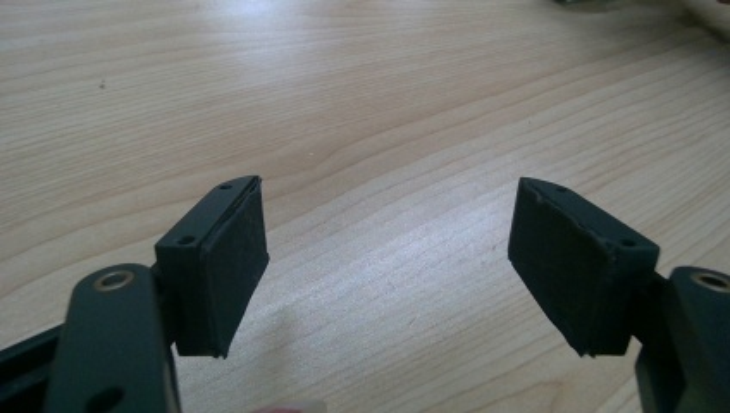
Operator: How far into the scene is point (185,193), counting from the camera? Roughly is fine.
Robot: 16cm
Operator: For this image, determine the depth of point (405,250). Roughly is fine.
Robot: 15cm
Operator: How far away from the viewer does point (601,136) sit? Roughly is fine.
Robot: 20cm
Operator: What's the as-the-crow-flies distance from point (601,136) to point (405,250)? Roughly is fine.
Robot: 13cm
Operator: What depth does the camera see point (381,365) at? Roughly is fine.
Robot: 13cm
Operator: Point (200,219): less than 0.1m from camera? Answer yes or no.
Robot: yes
